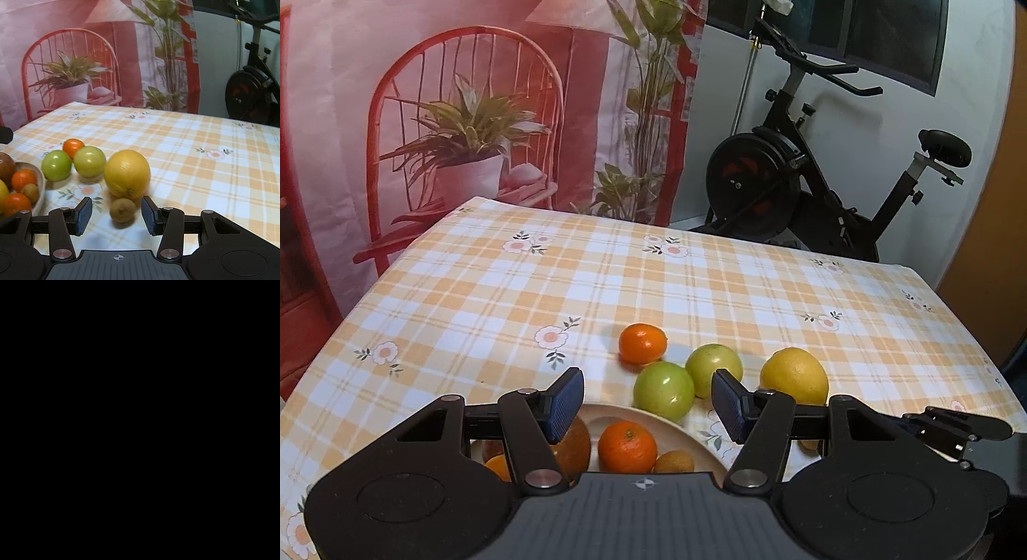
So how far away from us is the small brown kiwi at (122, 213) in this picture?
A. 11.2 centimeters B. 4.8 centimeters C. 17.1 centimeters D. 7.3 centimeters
C. 17.1 centimeters
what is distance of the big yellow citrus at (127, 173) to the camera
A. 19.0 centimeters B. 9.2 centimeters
A. 19.0 centimeters
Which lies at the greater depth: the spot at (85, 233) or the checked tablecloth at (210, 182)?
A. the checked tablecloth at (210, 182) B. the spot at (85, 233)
A. the checked tablecloth at (210, 182)
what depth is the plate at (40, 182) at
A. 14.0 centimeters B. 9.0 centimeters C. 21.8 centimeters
C. 21.8 centimeters
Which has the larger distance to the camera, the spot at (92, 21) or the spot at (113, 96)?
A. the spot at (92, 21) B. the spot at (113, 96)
B. the spot at (113, 96)
